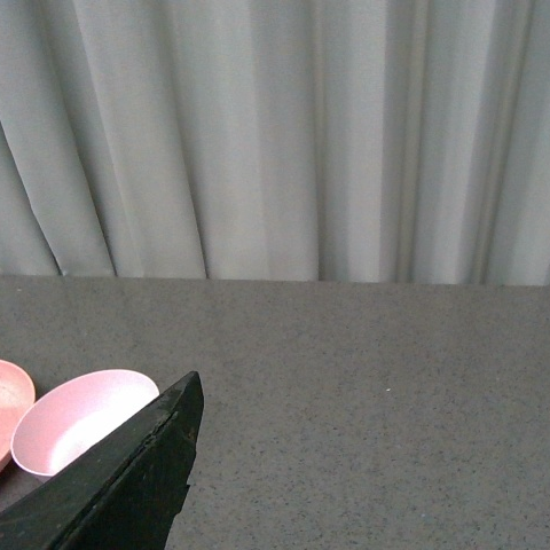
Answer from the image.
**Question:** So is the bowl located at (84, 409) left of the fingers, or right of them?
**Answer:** Left.

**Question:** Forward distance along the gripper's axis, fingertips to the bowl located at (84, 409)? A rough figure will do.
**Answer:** 25 centimetres.

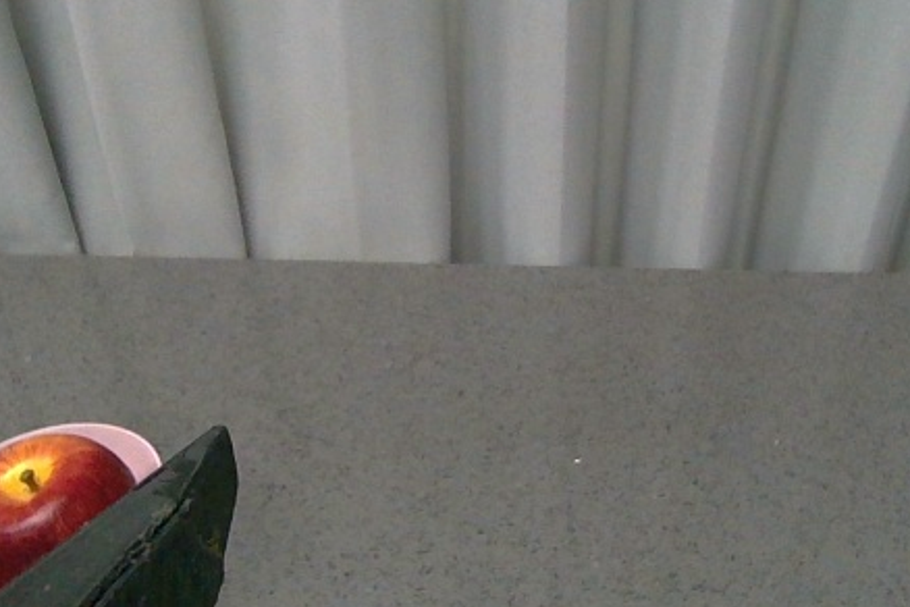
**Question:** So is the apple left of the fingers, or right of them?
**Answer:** Left.

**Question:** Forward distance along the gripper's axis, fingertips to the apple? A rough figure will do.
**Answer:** 19 centimetres.

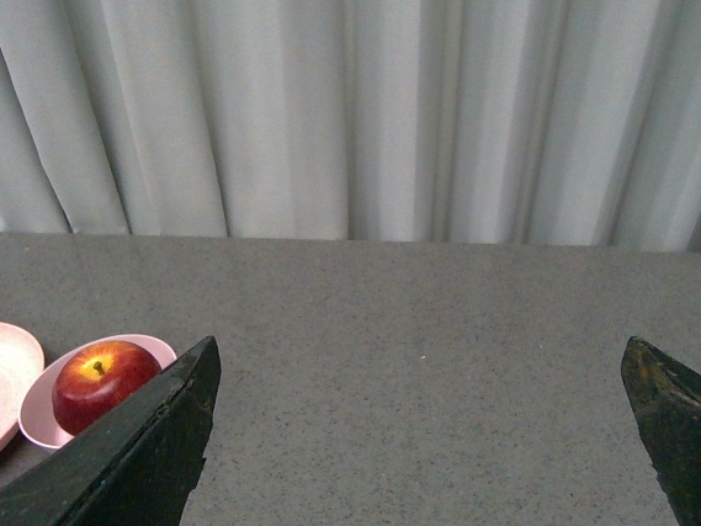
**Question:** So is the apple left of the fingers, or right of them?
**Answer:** Left.

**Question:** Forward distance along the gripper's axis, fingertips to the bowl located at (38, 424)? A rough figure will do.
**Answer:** 19 centimetres.

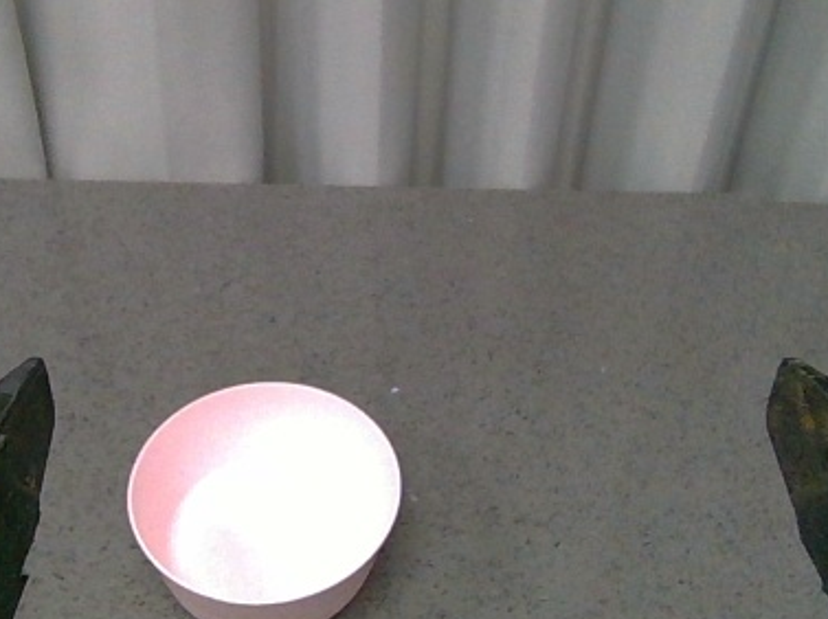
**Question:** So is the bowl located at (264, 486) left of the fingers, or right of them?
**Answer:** Left.

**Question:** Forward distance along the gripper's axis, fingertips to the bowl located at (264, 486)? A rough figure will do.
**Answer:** 23 centimetres.

